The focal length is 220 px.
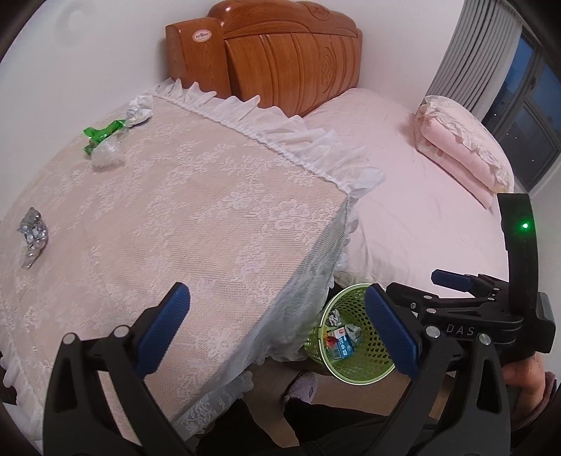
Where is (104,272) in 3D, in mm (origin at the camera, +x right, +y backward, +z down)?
(-206, -195, 52)

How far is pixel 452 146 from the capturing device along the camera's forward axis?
79.3 centimetres

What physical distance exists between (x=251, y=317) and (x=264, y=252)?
0.070 metres

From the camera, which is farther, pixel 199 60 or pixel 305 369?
pixel 305 369

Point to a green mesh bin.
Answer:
[350,354]

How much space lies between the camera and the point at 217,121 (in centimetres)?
35.3

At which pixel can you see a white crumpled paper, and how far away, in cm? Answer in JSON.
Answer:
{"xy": [140, 111], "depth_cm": 33.2}

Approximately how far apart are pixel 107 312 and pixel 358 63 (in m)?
1.779

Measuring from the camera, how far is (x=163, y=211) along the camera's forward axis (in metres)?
0.246

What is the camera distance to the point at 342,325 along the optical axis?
27.26 inches

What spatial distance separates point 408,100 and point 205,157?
5.777ft

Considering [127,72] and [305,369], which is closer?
[127,72]

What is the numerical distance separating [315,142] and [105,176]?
0.351m

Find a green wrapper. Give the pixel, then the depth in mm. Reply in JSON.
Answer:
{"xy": [102, 133], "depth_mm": 277}

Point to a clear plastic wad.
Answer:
(106,158)

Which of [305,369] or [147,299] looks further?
[305,369]

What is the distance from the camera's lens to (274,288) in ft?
0.690

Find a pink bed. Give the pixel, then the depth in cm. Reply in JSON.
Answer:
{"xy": [414, 196], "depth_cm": 77.1}

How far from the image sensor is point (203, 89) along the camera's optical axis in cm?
46.9

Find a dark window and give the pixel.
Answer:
(526, 98)

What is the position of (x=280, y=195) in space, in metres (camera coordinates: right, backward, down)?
(0.005, -0.272, -0.043)

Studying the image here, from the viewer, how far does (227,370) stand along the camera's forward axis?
0.606 ft

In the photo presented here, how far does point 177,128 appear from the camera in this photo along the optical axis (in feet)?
1.121
